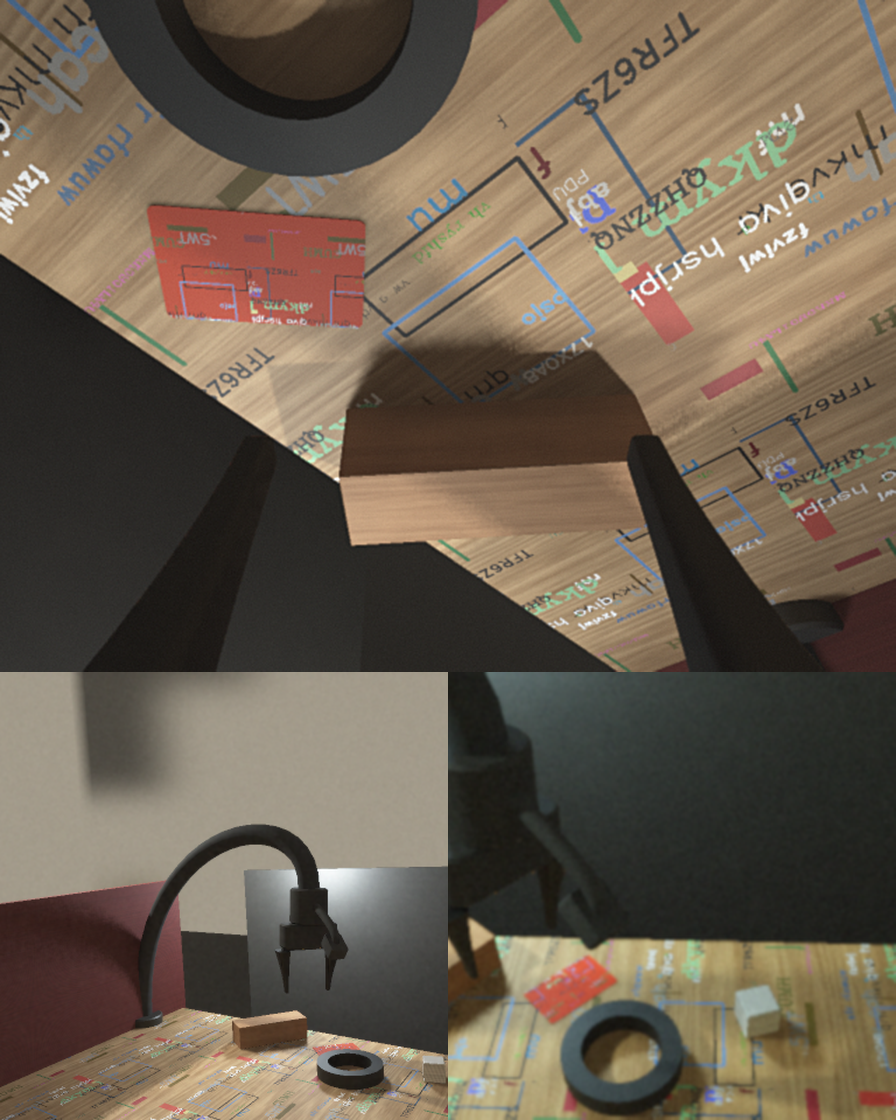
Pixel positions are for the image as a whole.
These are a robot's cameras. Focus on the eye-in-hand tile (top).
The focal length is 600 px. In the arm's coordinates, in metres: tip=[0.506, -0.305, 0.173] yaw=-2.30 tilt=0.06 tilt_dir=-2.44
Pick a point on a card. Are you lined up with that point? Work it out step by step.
Card: pixel (259, 266)
Spot straight below the gripper: (431, 195)
Gap right in the image ≈ -0.073 m
Gap up in the image ≈ -0.030 m
Image right, in the arm's axes = (cos(yaw), sin(yaw)) = (cos(-2.30), sin(-2.30)) = (-0.666, -0.746)
Image up, in the arm's axes = (-sin(yaw), cos(yaw)) = (0.746, -0.666)
Move = gap right × image right + gap up × image up = -0.073 × (-0.666, -0.746) + (-0.030) × (0.746, -0.666) = (0.026, 0.074) m
New position = tip + move = (0.506, -0.305) + (0.026, 0.074) = (0.532, -0.231) m
Length of the move = √(0.026² + 0.074²) = 0.078 m
Lined up (within 0.02 m)? 0.078 ≥ 0.02, so no
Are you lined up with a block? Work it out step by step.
Block: pixel (490, 468)
Spot straight below the gripper: (431, 195)
Gap right in the image ≈ 0.025 m
Gap up in the image ≈ -0.113 m
Image right, in the arm's axes = (cos(yaw), sin(yaw)) = (cos(-2.30), sin(-2.30)) = (-0.666, -0.746)
Image up, in the arm's axes = (-sin(yaw), cos(yaw)) = (0.746, -0.666)
Move = gap right × image right + gap up × image up = 0.025 × (-0.666, -0.746) + (-0.113) × (0.746, -0.666) = (-0.101, 0.057) m
New position = tip + move = (0.506, -0.305) + (-0.101, 0.057) = (0.405, -0.248) m
Length of the move = √((-0.101)² + 0.057²) = 0.116 m
Lined up (within 0.02 m)? 0.116 ≥ 0.02, so no
